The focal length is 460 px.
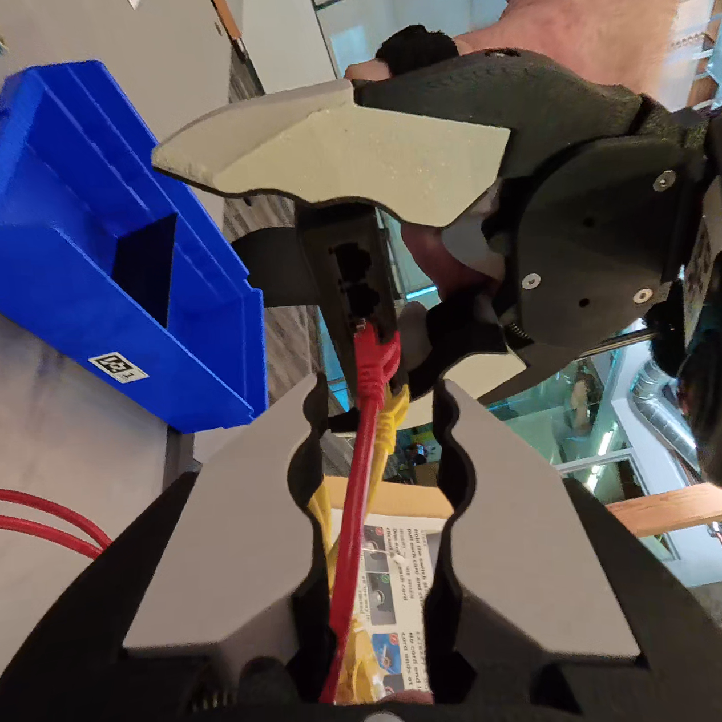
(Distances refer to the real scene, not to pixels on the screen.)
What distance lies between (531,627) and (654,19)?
0.194 metres

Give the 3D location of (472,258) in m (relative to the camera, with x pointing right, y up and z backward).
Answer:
(0.043, 0.037, -0.181)

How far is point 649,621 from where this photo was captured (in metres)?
0.060

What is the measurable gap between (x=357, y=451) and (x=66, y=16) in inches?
33.60

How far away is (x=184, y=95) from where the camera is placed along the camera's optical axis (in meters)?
1.051

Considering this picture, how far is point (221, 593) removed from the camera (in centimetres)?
6.6

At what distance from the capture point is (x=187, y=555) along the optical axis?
7.3 cm

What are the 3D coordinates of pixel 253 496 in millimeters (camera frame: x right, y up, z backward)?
(-20, -26, -85)

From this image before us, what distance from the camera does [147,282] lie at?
48.2 cm

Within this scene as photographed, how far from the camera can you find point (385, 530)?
0.392 m

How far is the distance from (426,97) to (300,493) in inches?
3.85

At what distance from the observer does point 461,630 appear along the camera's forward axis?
6.6cm

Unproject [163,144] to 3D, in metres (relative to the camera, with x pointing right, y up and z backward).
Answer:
(-0.050, 0.054, -0.131)

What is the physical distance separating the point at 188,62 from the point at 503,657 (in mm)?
1342

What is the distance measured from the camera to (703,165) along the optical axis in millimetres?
132

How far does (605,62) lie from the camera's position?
158mm
